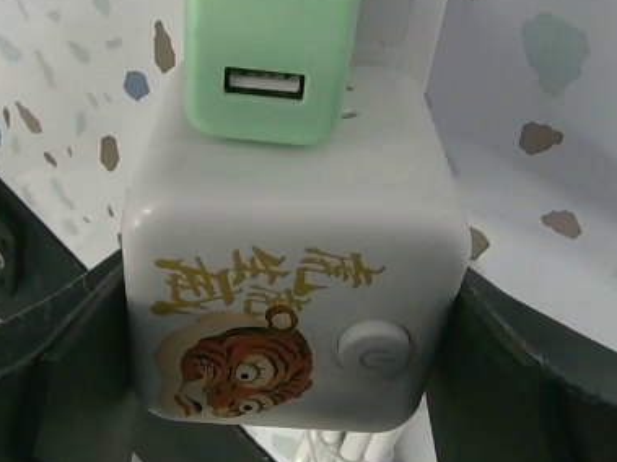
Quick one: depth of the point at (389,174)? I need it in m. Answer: 0.111 m
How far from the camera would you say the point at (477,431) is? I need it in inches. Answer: 3.9 in
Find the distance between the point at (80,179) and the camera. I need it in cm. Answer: 30.9 cm
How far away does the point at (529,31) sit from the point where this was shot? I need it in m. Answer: 0.151 m
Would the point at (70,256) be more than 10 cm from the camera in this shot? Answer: Yep
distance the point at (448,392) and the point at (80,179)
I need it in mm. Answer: 241 mm
